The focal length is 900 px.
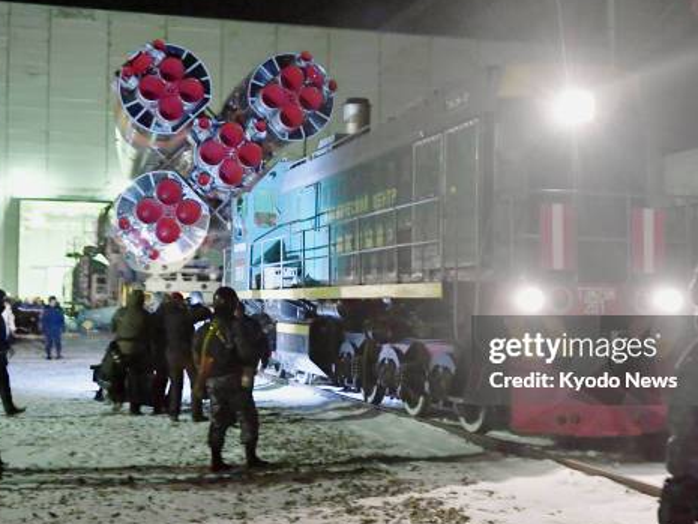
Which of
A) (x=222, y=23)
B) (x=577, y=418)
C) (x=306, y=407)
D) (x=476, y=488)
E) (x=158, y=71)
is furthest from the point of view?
(x=222, y=23)

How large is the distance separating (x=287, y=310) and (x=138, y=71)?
5.55 meters

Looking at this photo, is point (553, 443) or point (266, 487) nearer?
point (266, 487)

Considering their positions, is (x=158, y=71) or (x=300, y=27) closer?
(x=158, y=71)

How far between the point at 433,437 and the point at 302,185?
7.30 meters

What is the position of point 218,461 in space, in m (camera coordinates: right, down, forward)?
(-1.13, 1.73, 7.84)

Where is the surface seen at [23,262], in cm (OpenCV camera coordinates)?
(-1273, 0, 3576)

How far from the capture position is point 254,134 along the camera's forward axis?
17.1 metres

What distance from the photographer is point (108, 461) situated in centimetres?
829

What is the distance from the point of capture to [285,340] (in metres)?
15.3

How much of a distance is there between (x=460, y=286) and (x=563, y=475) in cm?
254

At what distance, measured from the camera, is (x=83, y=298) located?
28.2 metres

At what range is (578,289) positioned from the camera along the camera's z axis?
345 inches

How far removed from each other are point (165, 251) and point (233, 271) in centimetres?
165

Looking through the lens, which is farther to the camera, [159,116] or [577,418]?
[159,116]

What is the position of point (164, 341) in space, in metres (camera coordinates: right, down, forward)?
(-2.43, 1.05, 11.96)

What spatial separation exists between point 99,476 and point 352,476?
6.89ft

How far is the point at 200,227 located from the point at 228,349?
1039 centimetres

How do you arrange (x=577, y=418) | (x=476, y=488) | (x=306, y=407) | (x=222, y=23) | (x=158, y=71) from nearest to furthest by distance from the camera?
(x=476, y=488)
(x=577, y=418)
(x=306, y=407)
(x=158, y=71)
(x=222, y=23)

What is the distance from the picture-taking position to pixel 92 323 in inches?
1188

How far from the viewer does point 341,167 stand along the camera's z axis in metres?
14.0

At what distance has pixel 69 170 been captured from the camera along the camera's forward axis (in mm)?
35632

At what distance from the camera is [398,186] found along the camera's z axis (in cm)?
1171
